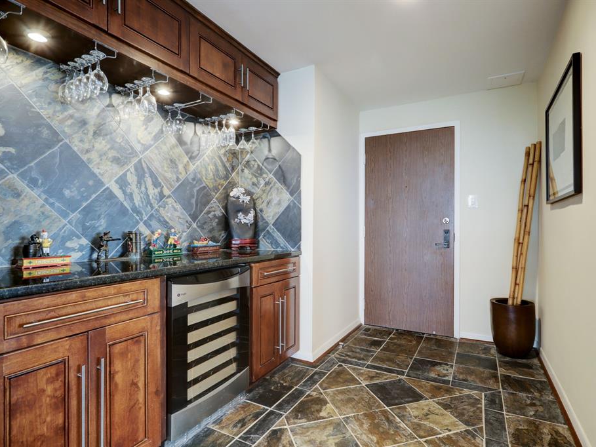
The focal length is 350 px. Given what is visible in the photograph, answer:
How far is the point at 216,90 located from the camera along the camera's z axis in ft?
7.37

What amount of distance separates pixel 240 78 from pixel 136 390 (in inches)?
77.6

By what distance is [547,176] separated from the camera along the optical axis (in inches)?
100

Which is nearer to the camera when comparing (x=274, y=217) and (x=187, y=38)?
(x=187, y=38)

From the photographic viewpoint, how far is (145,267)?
1.68 metres

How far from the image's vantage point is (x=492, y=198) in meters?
3.21

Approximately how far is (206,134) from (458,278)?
260 cm

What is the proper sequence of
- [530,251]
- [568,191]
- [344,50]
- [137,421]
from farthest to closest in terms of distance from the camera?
[530,251] > [344,50] > [568,191] > [137,421]

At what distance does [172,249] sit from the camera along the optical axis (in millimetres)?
2244

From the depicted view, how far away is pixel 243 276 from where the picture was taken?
2.15 meters

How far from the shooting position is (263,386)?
236 cm

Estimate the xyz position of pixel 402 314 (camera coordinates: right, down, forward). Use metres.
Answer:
(1.06, 0.92, 3.58)

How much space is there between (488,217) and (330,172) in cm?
153

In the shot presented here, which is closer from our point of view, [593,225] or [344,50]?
[593,225]

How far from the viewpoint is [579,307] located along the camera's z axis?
1750 mm

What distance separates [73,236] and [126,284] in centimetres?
64

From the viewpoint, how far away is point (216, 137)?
2.48m

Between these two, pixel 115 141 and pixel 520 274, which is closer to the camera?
pixel 115 141

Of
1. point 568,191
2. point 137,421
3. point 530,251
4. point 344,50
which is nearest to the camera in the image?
point 137,421

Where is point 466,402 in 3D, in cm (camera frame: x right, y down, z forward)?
(102, 109, 214)

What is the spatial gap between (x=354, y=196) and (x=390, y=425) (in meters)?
2.24

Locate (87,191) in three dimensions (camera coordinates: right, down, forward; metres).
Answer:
(-1.14, -0.18, 1.93)

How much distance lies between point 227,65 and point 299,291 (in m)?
1.72
